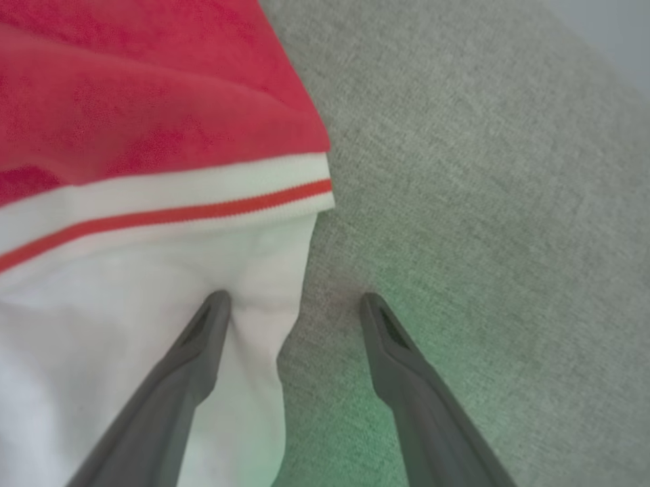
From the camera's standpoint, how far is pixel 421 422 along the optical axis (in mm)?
67

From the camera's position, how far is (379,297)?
0.102 meters

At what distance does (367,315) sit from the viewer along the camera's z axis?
96mm

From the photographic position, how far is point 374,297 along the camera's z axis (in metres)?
0.102
